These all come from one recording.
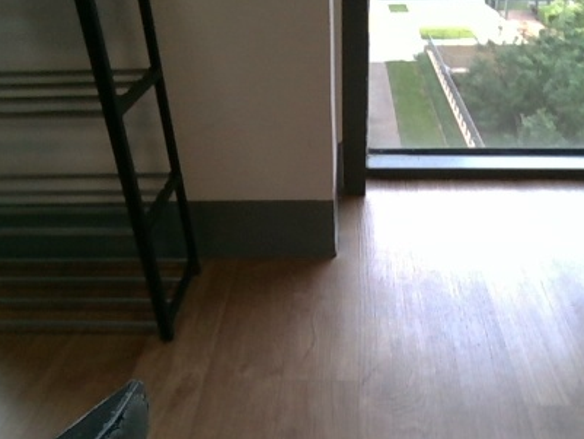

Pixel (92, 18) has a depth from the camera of 0.672 m.
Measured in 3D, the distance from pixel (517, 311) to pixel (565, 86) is 0.679 m.
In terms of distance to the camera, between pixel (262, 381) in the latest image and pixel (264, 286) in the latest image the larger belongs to pixel (264, 286) in the latest image.
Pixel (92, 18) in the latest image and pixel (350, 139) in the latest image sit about 0.692 m from each other.
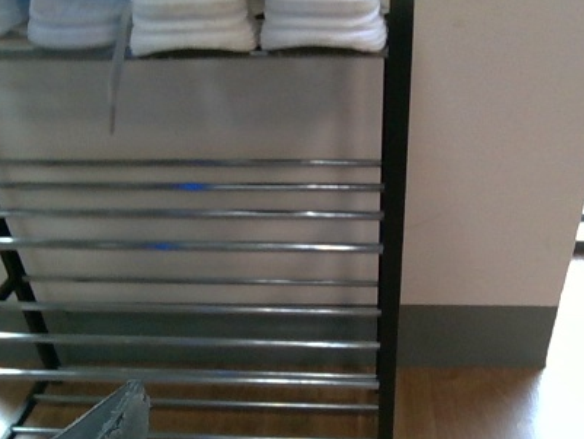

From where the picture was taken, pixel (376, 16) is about 0.399 m away.
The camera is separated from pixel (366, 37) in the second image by 0.395 m.
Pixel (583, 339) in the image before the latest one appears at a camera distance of 0.847 m.
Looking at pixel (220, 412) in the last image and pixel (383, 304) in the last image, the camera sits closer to pixel (383, 304) in the last image.
